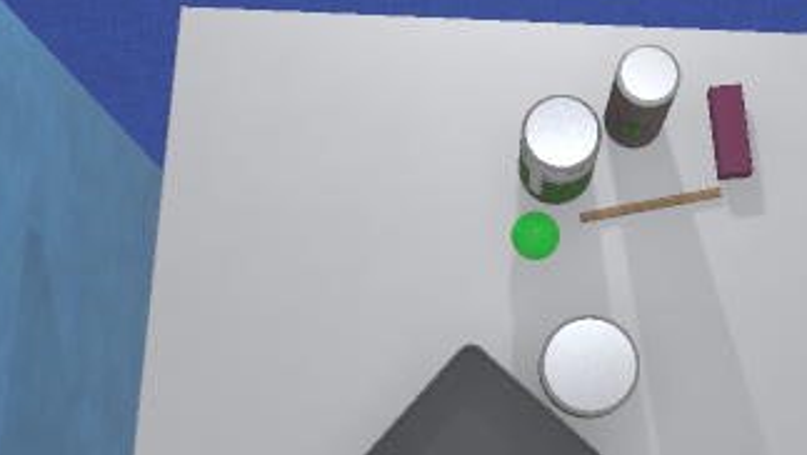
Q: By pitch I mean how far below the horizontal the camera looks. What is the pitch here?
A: Around 77°.
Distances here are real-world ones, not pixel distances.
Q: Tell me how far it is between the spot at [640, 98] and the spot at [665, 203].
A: Around 14.4 cm.
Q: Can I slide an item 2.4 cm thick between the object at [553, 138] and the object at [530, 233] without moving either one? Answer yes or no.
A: No.
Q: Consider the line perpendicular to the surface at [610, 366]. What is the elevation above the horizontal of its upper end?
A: Around 90°.
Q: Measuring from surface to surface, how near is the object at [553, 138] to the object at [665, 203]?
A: Around 1.3 cm.
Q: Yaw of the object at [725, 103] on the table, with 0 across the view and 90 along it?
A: Around 86°.
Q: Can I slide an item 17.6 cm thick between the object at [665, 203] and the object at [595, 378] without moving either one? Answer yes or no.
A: No.
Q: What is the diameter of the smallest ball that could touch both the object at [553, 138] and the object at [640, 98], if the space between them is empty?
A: Around 2.4 cm.
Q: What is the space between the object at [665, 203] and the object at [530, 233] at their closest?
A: Around 2.6 cm.
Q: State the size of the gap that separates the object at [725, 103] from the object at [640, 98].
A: Around 4.4 cm.
